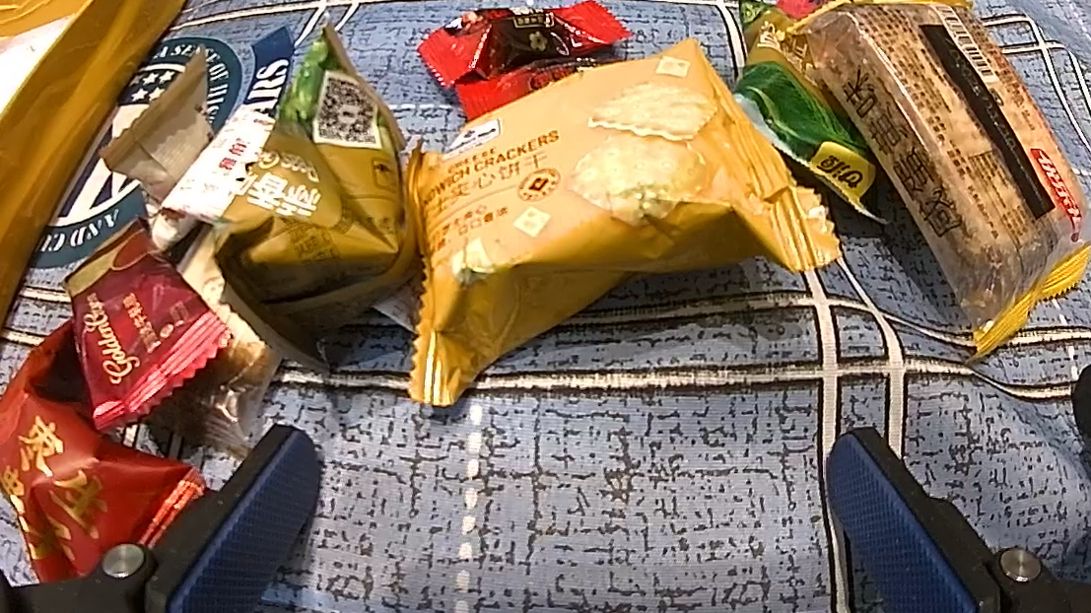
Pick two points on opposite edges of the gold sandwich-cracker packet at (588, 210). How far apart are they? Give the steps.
Physical size ≈ 6.8 cm
Edges: (421, 273), (770, 143)
Apparent size = √((770 − 421)² + (273 − 143)²) = 372 px
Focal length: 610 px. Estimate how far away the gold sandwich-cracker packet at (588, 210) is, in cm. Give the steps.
Depth = focal length × physical size / apparent size = 610 × 6.8 / 372 = 11.2 cm
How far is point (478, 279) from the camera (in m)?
0.100
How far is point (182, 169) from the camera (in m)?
0.114
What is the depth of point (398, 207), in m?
0.099
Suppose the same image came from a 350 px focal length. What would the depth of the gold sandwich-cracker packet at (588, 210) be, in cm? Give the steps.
Depth = focal length × physical size / apparent size = 350 × 6.8 / 372 = 6.4 cm
